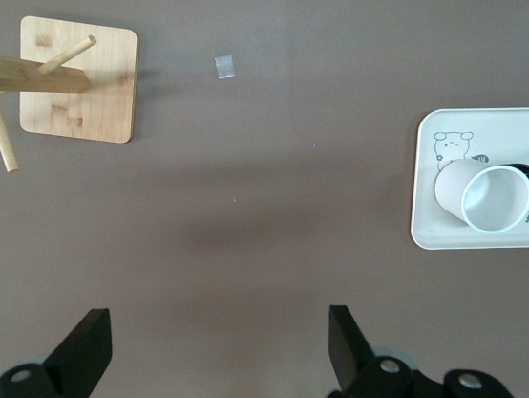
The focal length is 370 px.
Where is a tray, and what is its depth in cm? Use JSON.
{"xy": [497, 137], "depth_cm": 55.6}
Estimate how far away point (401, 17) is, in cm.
51.9
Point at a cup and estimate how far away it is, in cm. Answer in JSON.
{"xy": [489, 197], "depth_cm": 56.9}
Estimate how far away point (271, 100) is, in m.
0.540
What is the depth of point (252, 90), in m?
0.536
